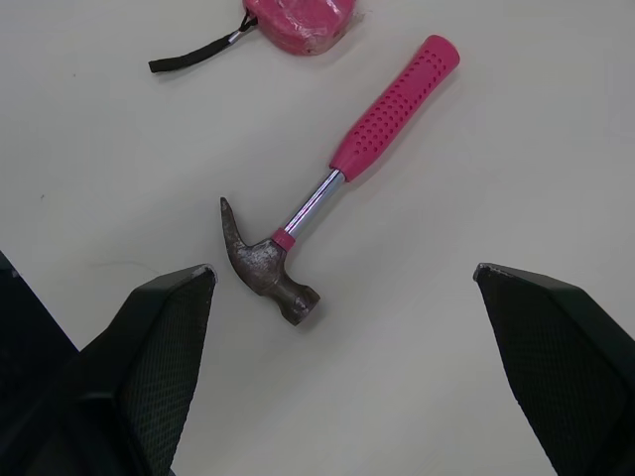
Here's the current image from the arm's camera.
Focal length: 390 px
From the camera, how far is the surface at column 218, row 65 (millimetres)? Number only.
216
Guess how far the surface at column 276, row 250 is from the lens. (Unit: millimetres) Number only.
192
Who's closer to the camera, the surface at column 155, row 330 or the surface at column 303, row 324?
surface at column 155, row 330
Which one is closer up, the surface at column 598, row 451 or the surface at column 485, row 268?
surface at column 598, row 451
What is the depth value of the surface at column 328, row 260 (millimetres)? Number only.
202
